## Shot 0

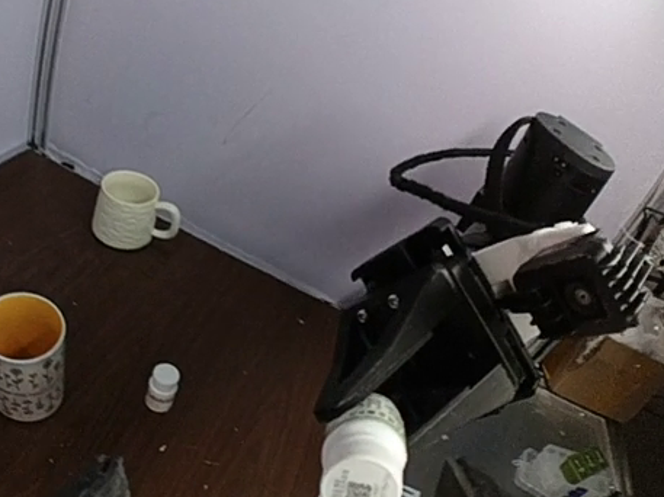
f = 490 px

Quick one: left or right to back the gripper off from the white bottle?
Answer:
right
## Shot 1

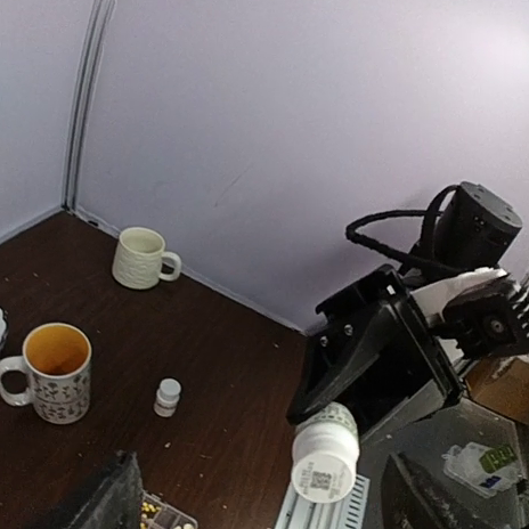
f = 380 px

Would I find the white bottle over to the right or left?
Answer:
left
